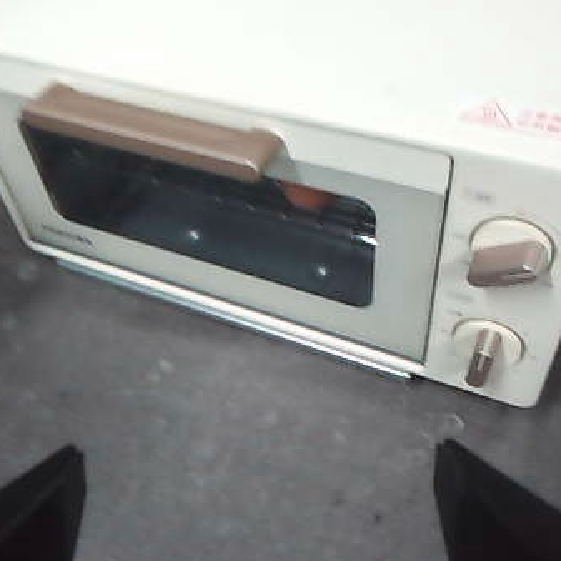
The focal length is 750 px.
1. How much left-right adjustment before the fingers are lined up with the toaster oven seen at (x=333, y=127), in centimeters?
3.4 cm to the right, roughly.
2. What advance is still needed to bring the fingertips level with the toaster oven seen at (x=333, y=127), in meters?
0.235 m along the approach axis.
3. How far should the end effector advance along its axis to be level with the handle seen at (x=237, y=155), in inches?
Still 9.2 in.
